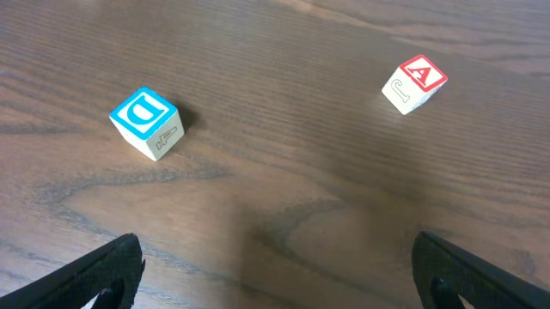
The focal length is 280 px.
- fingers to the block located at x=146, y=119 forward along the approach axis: 3.4 in
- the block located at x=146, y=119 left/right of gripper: left
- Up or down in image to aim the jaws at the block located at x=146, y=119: up
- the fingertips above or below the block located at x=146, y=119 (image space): below
